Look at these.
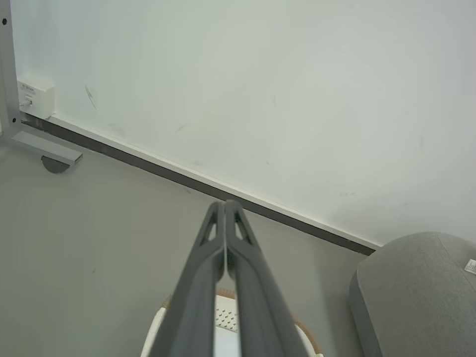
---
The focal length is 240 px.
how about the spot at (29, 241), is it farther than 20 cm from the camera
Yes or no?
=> Yes
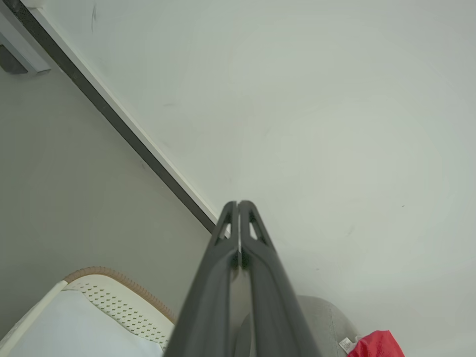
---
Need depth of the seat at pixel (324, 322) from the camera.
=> The depth is 57.8 cm.
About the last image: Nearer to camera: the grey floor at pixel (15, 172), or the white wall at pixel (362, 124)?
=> The grey floor is the nearer one.
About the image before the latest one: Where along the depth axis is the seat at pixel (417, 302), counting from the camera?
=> Looks like 49.4 cm.
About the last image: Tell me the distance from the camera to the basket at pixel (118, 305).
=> Approximately 40.4 cm.
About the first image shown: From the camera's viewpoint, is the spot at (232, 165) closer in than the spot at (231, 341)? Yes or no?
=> No
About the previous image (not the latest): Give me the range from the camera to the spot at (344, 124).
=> That's 66.7 cm.
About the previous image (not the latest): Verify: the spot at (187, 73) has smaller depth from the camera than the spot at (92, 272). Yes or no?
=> No
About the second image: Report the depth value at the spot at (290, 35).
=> The spot at (290, 35) sits about 53.6 cm away.
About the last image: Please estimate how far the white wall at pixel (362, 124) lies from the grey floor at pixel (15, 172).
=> Around 76.5 cm, point to point.
